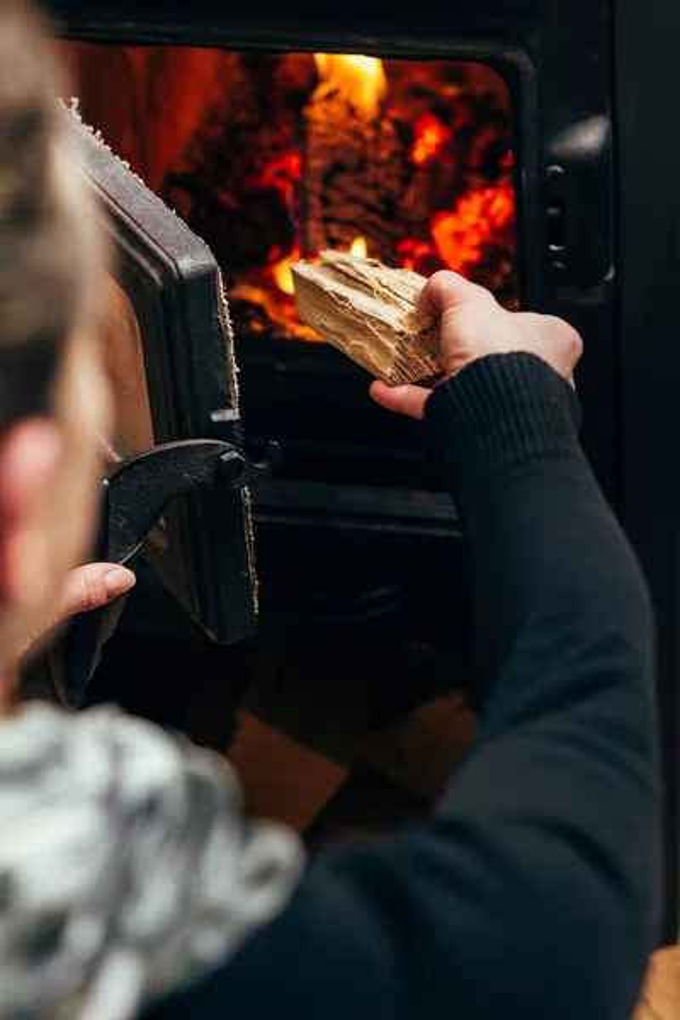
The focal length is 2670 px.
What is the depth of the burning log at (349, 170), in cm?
288.5
